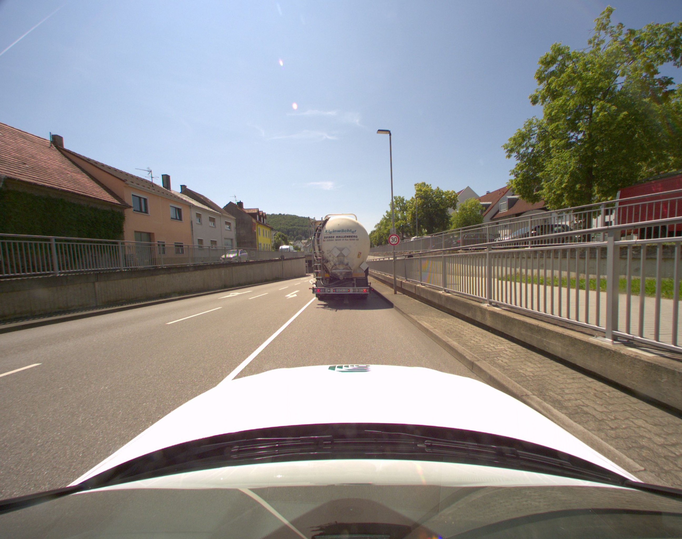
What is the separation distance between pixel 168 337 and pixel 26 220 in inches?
577

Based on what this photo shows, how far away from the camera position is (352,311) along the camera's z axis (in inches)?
360

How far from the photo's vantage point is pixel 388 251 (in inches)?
1525

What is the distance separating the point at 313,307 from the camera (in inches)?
397

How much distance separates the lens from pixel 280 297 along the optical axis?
13.9m

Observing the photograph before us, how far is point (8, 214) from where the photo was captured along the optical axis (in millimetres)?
12215

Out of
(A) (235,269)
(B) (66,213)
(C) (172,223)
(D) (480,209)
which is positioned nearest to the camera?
(B) (66,213)

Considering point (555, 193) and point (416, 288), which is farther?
point (555, 193)

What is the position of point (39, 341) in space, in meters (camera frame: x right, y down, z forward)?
(-6.85, 1.62, 5.69)

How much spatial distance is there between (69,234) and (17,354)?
14871 mm

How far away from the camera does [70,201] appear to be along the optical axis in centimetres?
1549

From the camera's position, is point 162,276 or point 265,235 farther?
point 265,235

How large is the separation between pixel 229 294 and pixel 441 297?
13.3m

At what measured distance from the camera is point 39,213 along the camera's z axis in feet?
44.2

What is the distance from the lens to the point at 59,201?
14.5m

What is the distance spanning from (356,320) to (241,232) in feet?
163

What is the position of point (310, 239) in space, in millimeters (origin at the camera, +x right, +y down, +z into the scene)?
(-1418, -1152, 10364)

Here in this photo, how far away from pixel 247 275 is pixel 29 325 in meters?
18.5

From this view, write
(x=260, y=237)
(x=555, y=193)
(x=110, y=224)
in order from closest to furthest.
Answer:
(x=555, y=193), (x=110, y=224), (x=260, y=237)

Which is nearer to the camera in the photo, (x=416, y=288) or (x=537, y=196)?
(x=416, y=288)

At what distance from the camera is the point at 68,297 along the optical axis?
351 inches

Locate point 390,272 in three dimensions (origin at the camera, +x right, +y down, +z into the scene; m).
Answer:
(3.00, 0.29, 17.12)

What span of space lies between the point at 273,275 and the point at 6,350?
95.9ft
